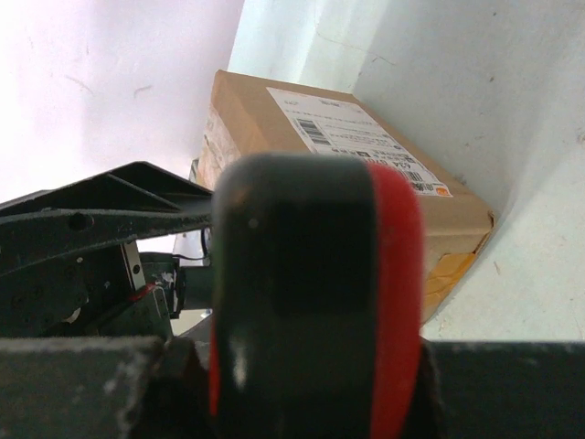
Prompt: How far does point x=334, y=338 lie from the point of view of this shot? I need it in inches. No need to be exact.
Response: Roughly 2 in from the viewpoint.

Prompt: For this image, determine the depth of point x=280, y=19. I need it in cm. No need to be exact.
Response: 48 cm from the camera.

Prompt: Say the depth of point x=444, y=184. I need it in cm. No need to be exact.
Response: It's roughly 23 cm from the lens.

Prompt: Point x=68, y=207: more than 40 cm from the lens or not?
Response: no

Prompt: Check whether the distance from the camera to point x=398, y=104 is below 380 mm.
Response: yes

